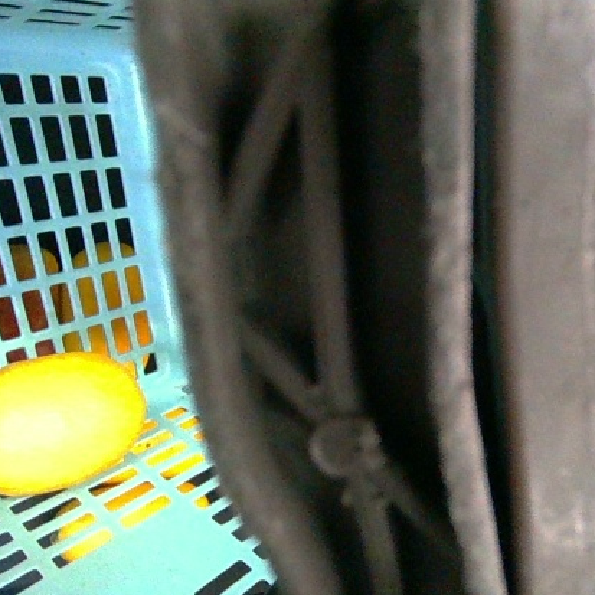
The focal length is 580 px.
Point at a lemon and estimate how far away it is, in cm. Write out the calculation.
Pixel: (41, 422)
Edges: (27, 359), (55, 490)
Size in pixels = sqrt((55 - 27)**2 + (490 - 359)**2) = 134 px
True size ~ 6.0 cm
Depth = focal length * true size / size in pixels = 580 * 6.0 / 134 = 26.0 cm
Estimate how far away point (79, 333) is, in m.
0.30
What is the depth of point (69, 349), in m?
0.30
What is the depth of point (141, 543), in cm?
25.6
